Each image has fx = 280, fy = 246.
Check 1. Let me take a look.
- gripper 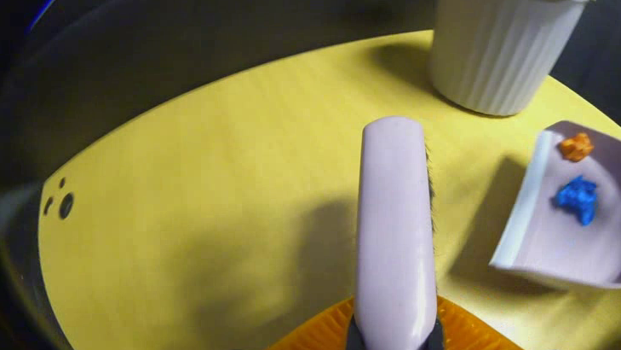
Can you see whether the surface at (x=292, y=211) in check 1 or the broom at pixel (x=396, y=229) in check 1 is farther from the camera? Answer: the surface at (x=292, y=211) in check 1
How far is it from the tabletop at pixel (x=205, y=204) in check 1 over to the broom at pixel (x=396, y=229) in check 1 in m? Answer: 0.241 m
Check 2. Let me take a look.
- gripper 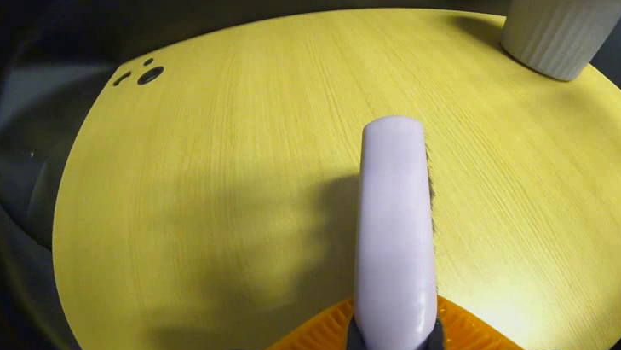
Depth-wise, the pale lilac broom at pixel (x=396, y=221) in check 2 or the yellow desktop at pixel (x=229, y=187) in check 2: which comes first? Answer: the pale lilac broom
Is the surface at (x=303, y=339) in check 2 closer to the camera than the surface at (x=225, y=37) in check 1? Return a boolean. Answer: true
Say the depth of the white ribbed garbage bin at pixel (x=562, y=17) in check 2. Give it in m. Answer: 0.192 m
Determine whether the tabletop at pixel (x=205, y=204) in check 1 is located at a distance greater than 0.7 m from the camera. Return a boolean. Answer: false
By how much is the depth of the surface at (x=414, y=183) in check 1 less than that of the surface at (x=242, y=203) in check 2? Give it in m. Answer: 0.105 m
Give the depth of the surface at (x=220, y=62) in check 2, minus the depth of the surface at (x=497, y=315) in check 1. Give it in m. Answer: 0.217 m
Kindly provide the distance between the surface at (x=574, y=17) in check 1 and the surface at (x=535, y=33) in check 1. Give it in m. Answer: 0.060 m
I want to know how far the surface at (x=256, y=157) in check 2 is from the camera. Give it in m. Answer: 0.260 m
